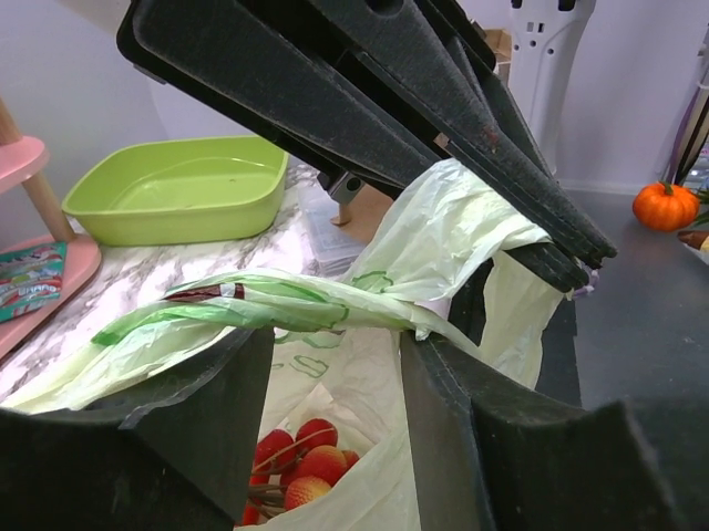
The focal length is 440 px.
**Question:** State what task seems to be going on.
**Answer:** Handling a plastic bag of red fruit

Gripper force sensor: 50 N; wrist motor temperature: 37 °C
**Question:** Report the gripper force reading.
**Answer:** 50 N

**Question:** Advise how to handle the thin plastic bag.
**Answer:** Grip firmly, avoid tearing it

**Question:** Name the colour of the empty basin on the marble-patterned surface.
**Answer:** Lime green

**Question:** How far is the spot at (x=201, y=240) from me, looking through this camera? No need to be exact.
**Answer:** The depth at the spot at (x=201, y=240) is 0.71m.

